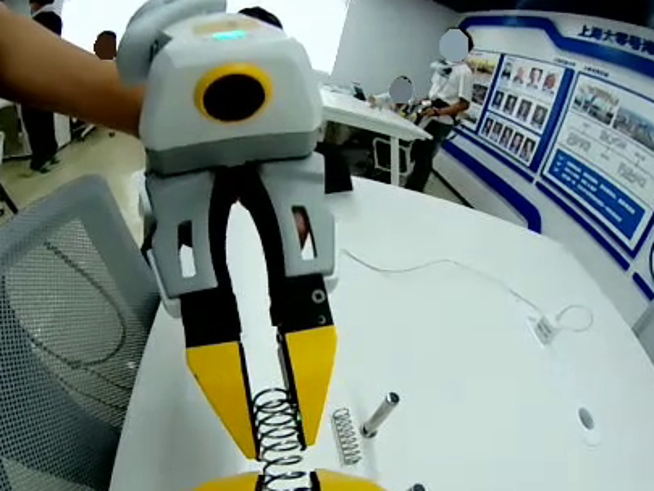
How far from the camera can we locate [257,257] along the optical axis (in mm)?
467

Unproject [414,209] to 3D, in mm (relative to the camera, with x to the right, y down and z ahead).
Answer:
(208, -91, 797)

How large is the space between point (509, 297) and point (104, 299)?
64.0 centimetres

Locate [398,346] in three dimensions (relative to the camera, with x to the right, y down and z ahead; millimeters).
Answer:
(86, 117, 386)

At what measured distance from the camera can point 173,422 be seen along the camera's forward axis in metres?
0.234

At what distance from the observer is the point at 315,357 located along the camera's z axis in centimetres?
12.9

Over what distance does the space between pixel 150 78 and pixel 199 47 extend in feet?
0.070

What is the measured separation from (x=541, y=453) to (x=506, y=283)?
37.8 cm

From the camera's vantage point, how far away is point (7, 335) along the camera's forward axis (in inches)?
6.63

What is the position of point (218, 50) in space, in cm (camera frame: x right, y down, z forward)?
(-3.5, -7.1, 10.2)

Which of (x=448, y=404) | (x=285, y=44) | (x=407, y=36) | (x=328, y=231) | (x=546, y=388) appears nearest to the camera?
(x=285, y=44)

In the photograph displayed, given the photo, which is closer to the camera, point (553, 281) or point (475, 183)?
point (553, 281)

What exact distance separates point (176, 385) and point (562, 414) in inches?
19.59

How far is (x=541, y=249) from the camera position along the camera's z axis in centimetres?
90.6

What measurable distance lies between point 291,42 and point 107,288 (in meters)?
0.298

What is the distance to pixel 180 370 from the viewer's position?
0.921 feet

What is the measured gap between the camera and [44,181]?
2119 millimetres

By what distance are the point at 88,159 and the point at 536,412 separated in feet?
11.740

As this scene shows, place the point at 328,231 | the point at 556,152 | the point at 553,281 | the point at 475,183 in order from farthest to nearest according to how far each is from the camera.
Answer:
the point at 475,183 → the point at 556,152 → the point at 553,281 → the point at 328,231

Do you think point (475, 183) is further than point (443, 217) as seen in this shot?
Yes

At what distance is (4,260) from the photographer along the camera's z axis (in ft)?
0.574

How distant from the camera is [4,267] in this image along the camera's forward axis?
17.4 cm
